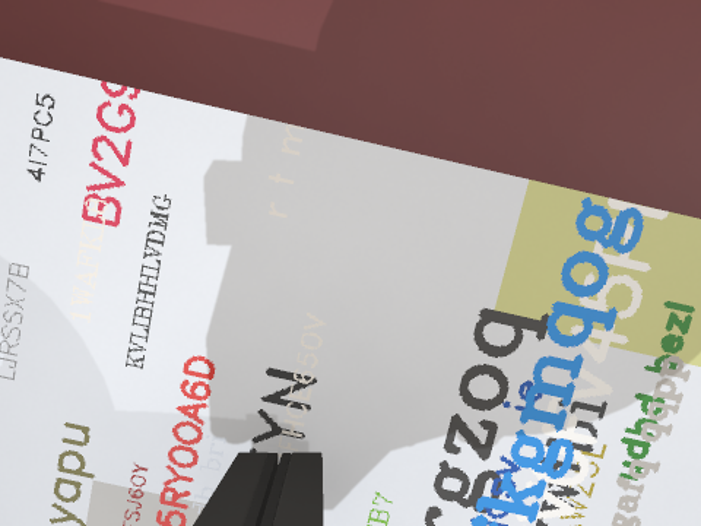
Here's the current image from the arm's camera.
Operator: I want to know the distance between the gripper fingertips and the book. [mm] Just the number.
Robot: 31
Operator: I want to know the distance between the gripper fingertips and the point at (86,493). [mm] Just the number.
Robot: 38
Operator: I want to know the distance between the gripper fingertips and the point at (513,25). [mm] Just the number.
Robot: 102
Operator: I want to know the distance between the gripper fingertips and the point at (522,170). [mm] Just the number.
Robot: 80
